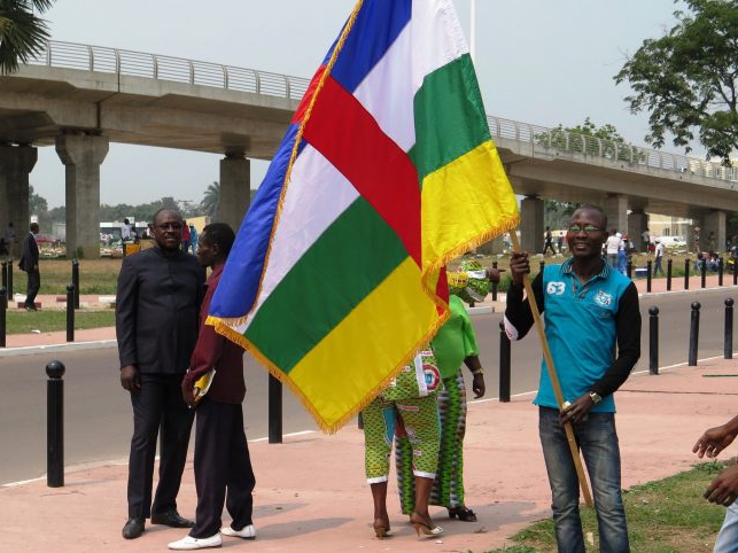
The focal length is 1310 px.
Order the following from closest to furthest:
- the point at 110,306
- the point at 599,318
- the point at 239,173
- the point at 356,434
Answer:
the point at 599,318, the point at 356,434, the point at 110,306, the point at 239,173

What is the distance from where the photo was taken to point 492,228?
21.0 feet

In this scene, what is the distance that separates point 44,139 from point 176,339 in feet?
163

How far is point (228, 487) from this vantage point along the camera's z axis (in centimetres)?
745

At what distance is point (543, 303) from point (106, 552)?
2747 millimetres

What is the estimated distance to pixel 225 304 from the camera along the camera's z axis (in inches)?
270

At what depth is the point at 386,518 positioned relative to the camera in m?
7.21

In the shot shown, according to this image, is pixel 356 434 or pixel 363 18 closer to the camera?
pixel 363 18

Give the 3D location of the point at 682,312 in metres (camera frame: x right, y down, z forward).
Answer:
(6.92, 0.80, 28.90)

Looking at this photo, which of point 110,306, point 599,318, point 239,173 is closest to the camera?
point 599,318

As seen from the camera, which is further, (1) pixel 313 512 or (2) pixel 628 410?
(2) pixel 628 410

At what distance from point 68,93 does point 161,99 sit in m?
3.46

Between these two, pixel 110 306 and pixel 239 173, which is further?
pixel 239 173

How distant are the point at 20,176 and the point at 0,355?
36.8m

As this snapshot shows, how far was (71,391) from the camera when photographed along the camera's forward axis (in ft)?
47.6

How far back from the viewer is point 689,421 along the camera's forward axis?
39.9ft

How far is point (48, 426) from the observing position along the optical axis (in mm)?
8815

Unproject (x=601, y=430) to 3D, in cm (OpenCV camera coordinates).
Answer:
(104, 69, 582)

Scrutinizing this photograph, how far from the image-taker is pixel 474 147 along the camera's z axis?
655 cm

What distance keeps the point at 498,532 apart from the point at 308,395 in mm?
1372

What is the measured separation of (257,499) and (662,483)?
267 cm

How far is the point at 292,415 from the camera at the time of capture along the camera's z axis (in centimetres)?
1294

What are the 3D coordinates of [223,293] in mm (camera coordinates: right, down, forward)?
(-765, 87, 6887)
